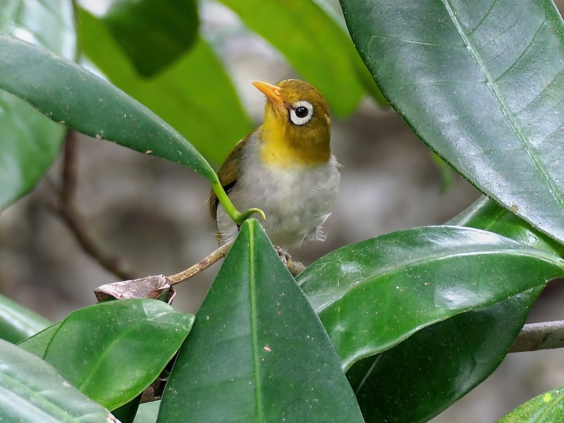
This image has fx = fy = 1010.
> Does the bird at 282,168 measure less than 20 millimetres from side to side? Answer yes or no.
no
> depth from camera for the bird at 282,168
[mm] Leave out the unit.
392
